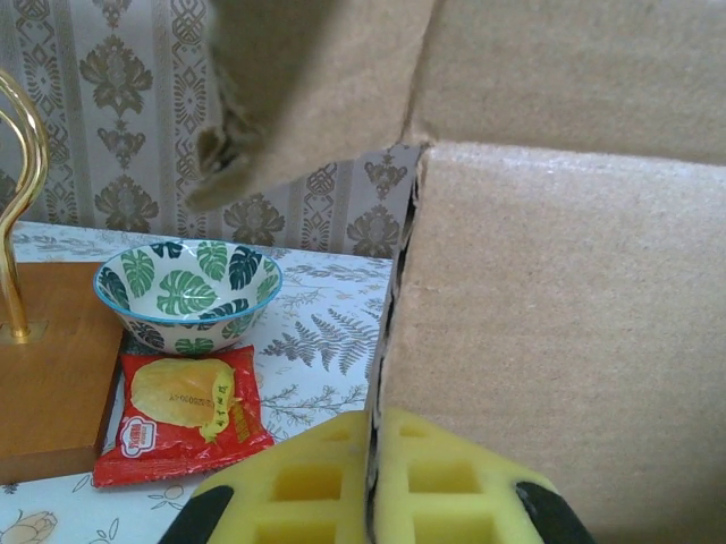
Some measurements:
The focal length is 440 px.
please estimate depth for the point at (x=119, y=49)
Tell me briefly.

Roughly 42.8 cm.

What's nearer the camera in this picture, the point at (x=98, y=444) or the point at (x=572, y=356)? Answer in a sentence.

The closer one is the point at (x=572, y=356).

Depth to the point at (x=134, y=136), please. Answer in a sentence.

I'd say 46.3 cm.

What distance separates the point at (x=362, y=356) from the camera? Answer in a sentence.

I'd say 34.3 cm.

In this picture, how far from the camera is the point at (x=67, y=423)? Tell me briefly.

Close to 22.3 cm.

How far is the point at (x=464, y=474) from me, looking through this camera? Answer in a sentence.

It's about 6.9 cm away.

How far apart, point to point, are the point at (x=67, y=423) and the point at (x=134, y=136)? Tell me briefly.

33.8 cm or so.

